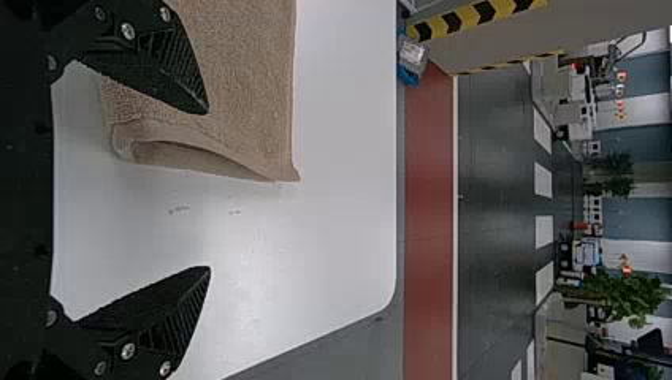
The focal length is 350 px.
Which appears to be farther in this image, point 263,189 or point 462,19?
point 462,19

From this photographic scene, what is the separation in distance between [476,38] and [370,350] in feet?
6.640

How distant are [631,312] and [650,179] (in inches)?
256.54

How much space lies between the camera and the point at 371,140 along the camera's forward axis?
45.8 cm

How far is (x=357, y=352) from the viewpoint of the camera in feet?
5.991

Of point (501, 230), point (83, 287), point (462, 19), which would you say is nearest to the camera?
point (83, 287)

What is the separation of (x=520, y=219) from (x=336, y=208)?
534.1cm

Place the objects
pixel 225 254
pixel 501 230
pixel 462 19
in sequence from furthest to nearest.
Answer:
pixel 501 230 → pixel 462 19 → pixel 225 254

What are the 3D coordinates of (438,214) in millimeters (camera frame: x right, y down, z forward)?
(784, 210, 2780)

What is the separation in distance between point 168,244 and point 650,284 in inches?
398.80

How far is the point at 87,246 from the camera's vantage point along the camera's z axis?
0.209 m

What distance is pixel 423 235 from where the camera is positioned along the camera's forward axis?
257.0cm

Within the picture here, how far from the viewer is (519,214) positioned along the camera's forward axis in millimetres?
4976

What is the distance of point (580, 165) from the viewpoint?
1160.0 centimetres

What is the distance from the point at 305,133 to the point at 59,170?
21.2cm

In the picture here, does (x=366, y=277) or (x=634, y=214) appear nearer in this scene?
(x=366, y=277)

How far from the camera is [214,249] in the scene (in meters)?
0.276

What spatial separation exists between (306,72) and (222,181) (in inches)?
6.12

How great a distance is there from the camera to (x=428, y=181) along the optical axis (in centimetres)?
265.1

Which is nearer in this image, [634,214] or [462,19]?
[462,19]

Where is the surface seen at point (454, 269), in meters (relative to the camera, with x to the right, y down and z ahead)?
(0.987, 0.713, 3.002)

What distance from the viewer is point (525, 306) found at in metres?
5.123

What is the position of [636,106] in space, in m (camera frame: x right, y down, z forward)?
(8.992, -2.493, 10.388)
